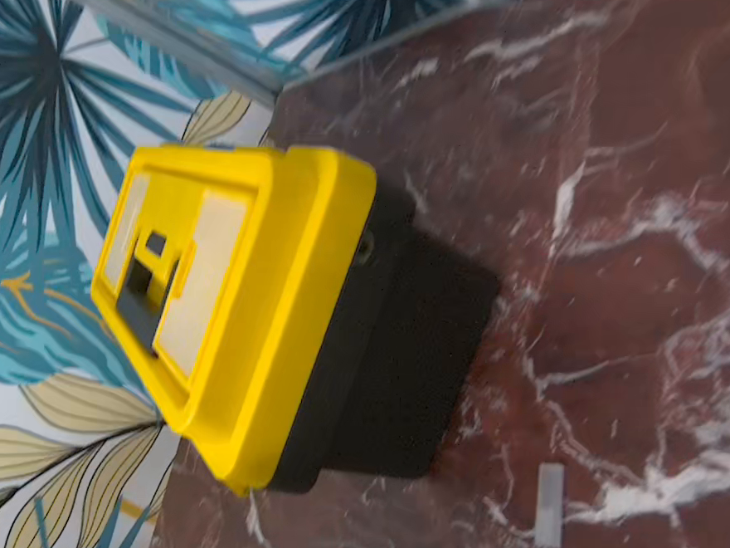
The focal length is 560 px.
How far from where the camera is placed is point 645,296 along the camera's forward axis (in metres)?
0.31

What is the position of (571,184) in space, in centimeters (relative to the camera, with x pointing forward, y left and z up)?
(36.8, -12.3, 4.8)

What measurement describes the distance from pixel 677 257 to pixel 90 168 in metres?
0.63

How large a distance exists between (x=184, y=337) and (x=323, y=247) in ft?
0.34

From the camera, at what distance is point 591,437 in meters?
0.31

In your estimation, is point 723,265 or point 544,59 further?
point 544,59

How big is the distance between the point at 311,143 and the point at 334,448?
0.40 m

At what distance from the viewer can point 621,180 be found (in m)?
0.34

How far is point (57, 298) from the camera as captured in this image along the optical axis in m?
0.66

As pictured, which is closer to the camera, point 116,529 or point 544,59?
point 544,59

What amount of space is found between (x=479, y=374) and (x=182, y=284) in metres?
0.20

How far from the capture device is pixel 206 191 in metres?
0.34

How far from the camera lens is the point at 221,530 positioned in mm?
553

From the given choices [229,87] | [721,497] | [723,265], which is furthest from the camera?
[229,87]

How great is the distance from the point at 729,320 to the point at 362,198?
0.581ft

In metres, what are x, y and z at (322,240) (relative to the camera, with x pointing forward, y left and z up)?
(0.276, 0.023, 0.014)

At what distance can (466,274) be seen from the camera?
356 mm

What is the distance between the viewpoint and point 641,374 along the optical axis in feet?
0.99

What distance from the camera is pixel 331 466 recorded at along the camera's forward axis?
320 millimetres

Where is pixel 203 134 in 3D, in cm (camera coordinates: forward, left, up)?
(76.5, 22.5, 17.6)

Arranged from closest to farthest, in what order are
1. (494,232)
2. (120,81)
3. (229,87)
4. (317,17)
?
(494,232) → (317,17) → (120,81) → (229,87)

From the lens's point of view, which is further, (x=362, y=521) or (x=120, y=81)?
(x=120, y=81)

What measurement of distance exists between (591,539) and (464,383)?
117 mm
